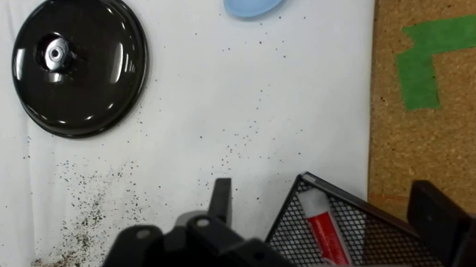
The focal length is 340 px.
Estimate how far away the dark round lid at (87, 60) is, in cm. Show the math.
True size ≈ 11.8 cm
Endpoints: (14, 86), (146, 40)
Size in pixels = sqrt((146 - 14)^2 + (86 - 40)^2) = 140 px
Depth = focal length * true size / size in pixels = 340 * 11.8 / 140 = 28.7 cm
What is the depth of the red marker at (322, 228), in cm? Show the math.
True size ≈ 1.6 cm
Endpoints: (312, 233), (336, 223)
Size in pixels = sqrt((336 - 312)^2 + (233 - 223)^2) = 26 px
Depth = focal length * true size / size in pixels = 340 * 1.6 / 26 = 20.9 cm
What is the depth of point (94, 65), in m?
0.27
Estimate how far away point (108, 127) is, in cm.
27.0
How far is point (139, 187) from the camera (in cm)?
26.7
